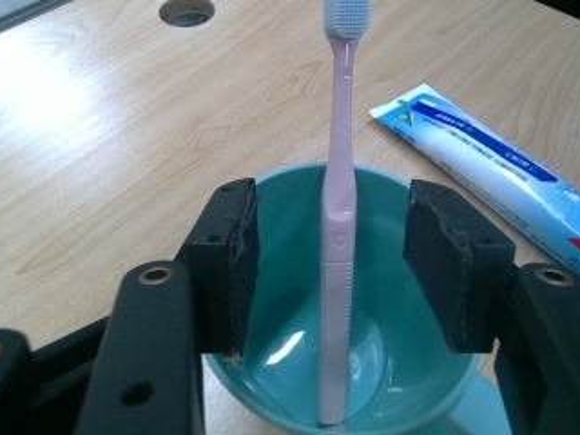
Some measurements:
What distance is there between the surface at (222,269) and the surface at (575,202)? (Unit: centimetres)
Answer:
21.8
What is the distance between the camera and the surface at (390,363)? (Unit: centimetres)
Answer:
18.7
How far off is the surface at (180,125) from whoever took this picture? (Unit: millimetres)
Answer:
283
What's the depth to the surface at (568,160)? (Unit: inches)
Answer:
10.7
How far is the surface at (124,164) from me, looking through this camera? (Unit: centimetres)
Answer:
26.5
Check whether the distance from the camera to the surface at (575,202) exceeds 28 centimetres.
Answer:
no
